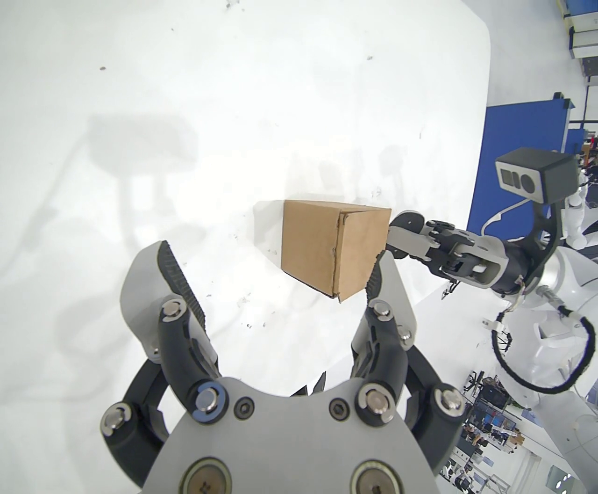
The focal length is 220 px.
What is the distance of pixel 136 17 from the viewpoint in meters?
0.139

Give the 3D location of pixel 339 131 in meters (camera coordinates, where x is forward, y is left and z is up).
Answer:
(0.265, -0.058, 0.146)

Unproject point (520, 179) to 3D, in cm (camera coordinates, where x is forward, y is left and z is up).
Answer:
(18.5, -20.4, 6.5)

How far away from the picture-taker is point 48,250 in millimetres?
145

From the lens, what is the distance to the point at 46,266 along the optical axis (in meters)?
0.147

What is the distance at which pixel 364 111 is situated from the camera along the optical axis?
0.916 ft

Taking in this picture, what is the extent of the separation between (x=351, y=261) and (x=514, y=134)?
98.1 cm

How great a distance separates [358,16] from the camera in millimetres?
236

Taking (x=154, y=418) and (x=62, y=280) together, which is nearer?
(x=154, y=418)

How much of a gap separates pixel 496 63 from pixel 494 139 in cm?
227.9

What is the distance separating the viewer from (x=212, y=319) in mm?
233

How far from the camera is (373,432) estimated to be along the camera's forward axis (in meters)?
0.054

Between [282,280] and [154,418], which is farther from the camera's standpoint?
[282,280]

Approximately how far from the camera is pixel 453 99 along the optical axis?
1.275 ft

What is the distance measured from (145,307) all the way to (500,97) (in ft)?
11.556

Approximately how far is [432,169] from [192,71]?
1.363 feet

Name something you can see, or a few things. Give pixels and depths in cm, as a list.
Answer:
- carton [327, 247]: 19.9 cm

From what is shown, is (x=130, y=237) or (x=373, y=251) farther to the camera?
(x=373, y=251)
